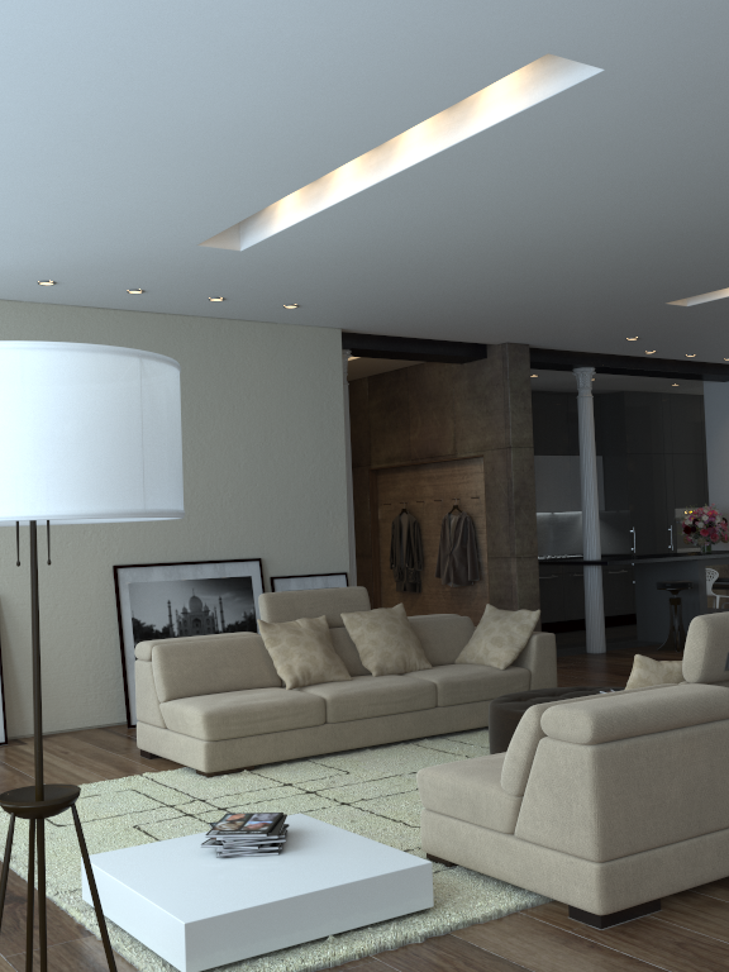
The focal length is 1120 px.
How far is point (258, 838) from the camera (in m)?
4.09
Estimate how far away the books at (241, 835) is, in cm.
409.4
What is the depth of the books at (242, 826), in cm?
409.5
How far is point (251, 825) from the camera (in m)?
4.09
